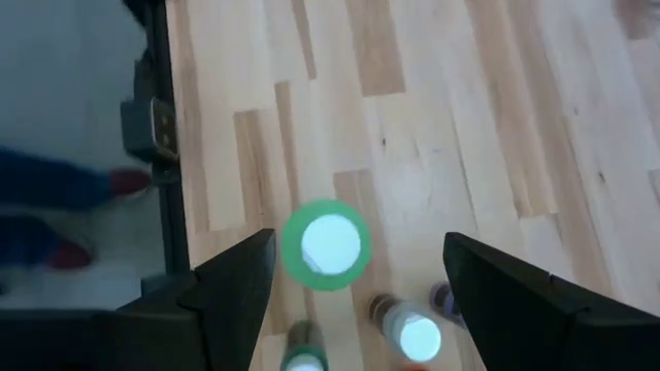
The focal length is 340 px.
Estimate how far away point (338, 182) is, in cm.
32.5
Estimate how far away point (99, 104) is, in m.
1.11
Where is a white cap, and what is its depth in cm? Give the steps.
Pixel: (331, 236)
Endpoints: (331, 214), (331, 274)
Apparent span = 274 - 214 = 60 px
Real span ≈ 2.7 cm
Depth = focal length * real span / apparent span = 340 * 2.7 / 60 = 15.3 cm
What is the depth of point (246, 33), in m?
0.34
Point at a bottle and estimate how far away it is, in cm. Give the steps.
Pixel: (404, 324)
Endpoints: (390, 341), (421, 310)
Apparent span = sqrt((421 - 390)^2 + (341 - 310)^2) = 44 px
Real span ≈ 3.0 cm
Depth = focal length * real span / apparent span = 340 * 3.0 / 44 = 23.2 cm
